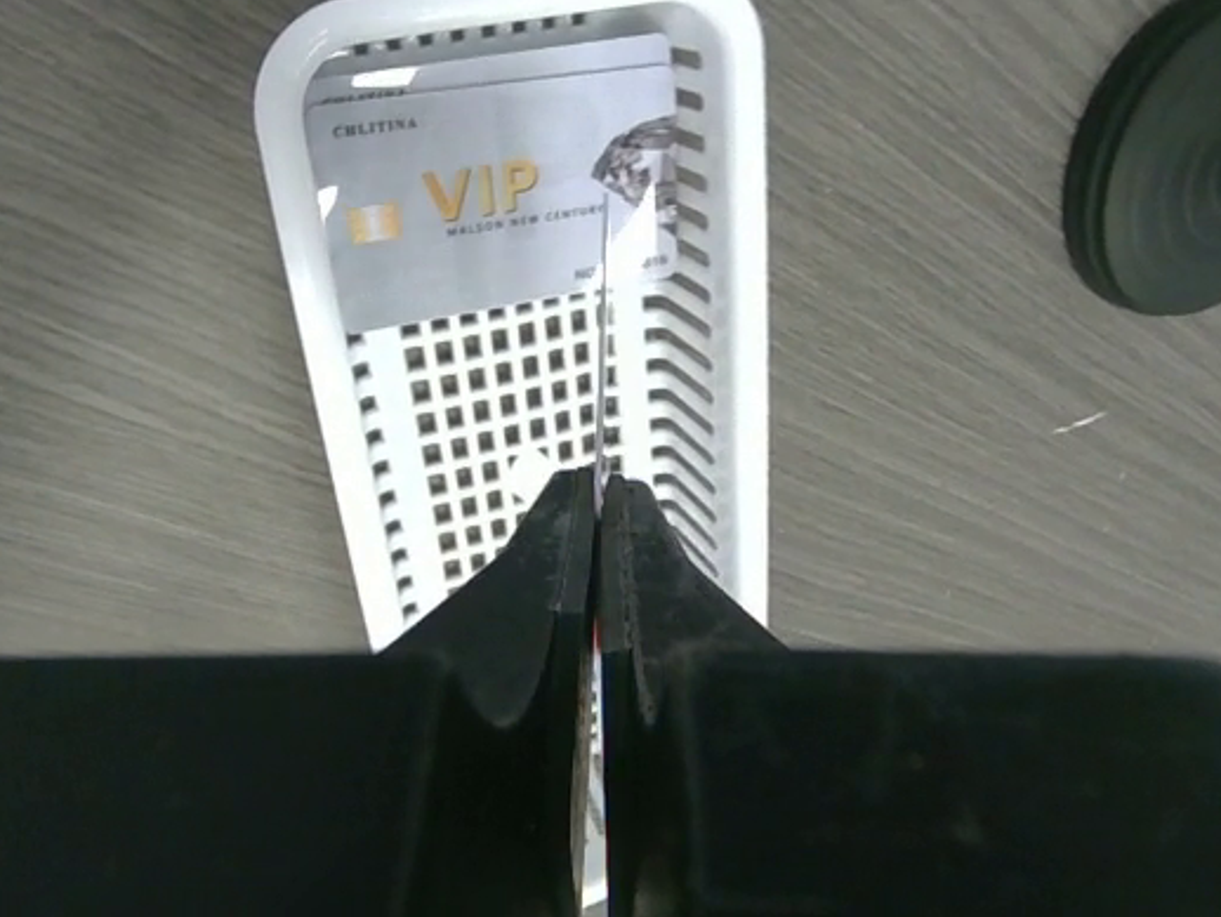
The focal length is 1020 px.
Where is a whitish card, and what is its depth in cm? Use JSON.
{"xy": [482, 180], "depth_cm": 23.6}
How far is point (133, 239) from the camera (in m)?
0.226
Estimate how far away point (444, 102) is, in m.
0.224
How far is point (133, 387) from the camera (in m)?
0.239
